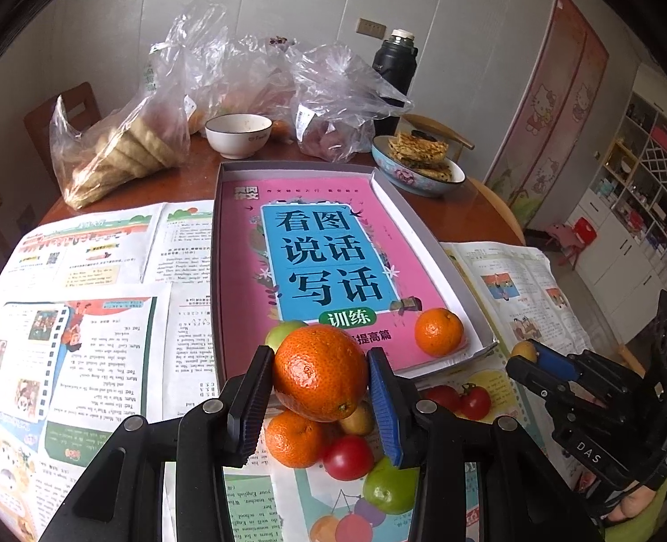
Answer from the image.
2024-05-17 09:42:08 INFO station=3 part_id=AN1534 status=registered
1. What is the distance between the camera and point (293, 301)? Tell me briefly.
Approximately 232 mm.
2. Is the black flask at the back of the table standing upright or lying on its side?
The black flask is standing upright.
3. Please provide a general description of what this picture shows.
The picture shows a black gripper holding an orange citrus fruit above a table spread with printed pages, on which there are other fruits, a shallow box with a pink Chinese-language cover inside, bowls, a dark flask and plastic bags, with a second gripper at the right.
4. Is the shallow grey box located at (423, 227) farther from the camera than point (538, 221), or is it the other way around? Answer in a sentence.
My answer is point (538, 221).
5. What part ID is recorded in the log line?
The recorded part ID is AN1534.
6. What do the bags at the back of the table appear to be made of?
The bags appear to be made of clear plastic.
